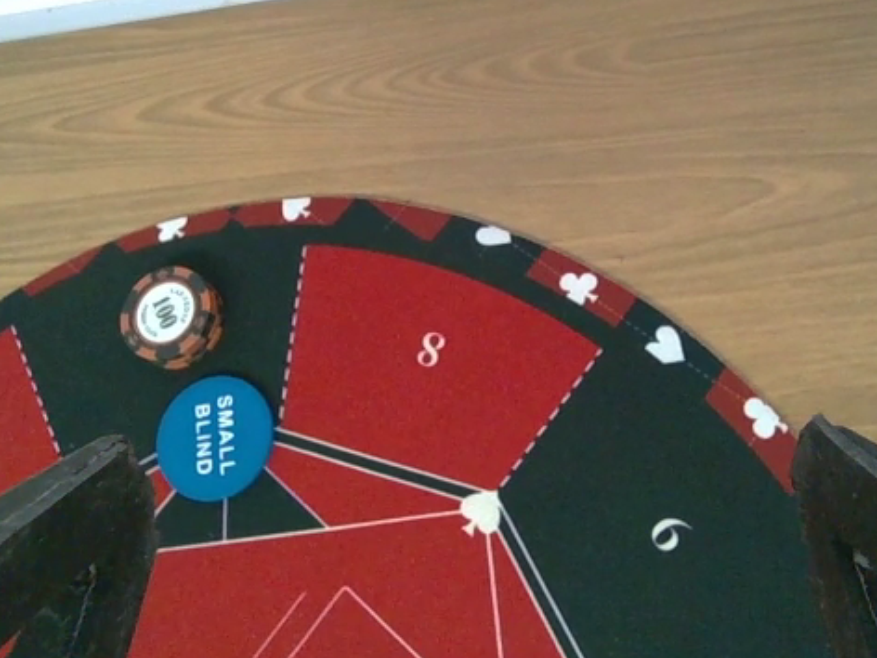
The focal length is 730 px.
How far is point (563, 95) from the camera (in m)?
0.334
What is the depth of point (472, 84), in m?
0.343
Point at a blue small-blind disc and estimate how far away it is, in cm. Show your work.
Location: (216, 430)
Opposite edges: (170, 484), (259, 394)
Size in the image = √((259 - 170)² + (484 - 394)²) = 127 px
Real size ≈ 4.8 cm
Distance from the camera = focal length · real size / size in the image = 730 · 4.8 / 127 = 27.6 cm
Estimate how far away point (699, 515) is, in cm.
25.5
